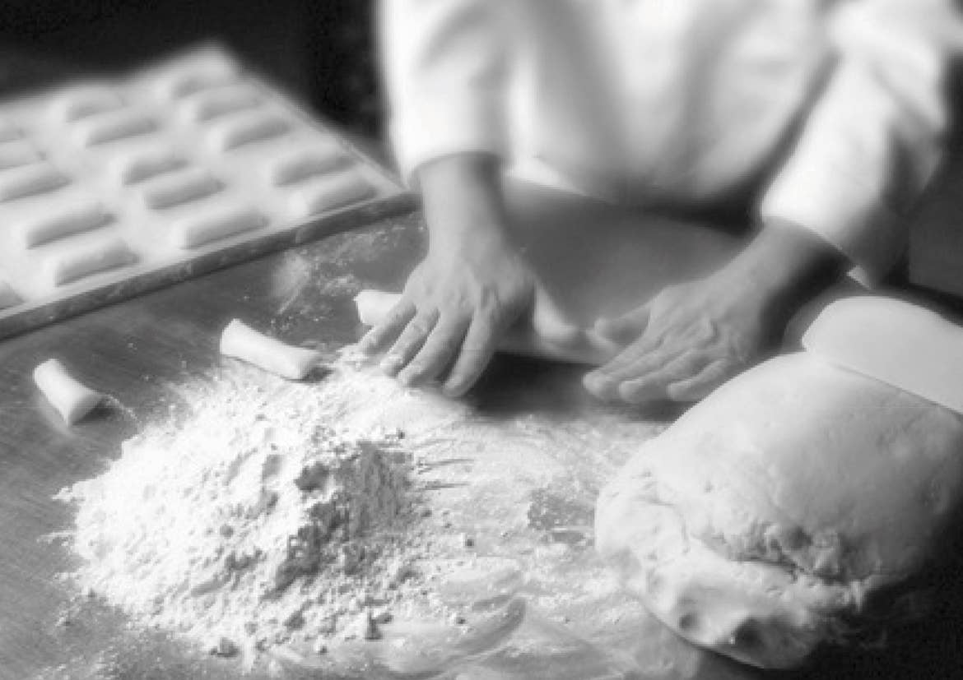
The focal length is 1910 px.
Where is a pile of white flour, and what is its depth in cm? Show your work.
Position in the image: (267, 513)
Endpoints: (70, 576), (463, 418)
Size in pixels = √((463 - 70)² + (576 - 418)²) = 424 px
True size ≈ 28.8 cm
Distance = focal length · true size / size in pixels = 1910 · 28.8 / 424 = 129.7 cm
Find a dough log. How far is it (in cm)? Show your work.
Position in the image: (267, 352)
Endpoints: (220, 335), (313, 367)
Size in pixels = √((313 - 220)² + (367 - 335)²) = 98 px
True size ≈ 7.6 cm
Distance = focal length · true size / size in pixels = 1910 · 7.6 / 98 = 148.1 cm
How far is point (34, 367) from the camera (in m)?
1.499
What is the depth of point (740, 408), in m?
1.235
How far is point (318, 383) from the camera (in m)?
1.461
